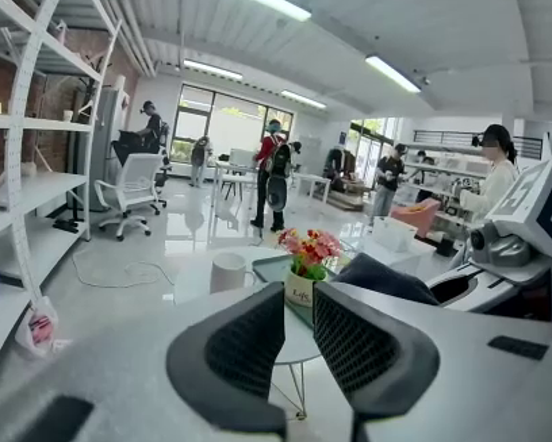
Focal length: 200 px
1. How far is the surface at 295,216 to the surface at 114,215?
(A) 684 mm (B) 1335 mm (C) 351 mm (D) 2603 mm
(D)
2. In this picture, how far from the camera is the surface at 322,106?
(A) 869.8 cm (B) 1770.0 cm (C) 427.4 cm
(C)
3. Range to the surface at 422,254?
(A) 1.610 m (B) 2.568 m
(A)
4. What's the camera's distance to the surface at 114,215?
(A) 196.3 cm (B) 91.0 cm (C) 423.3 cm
(A)
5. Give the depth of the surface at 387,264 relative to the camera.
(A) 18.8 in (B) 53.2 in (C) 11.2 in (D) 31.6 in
(B)
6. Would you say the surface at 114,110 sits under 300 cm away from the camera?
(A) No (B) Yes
(B)
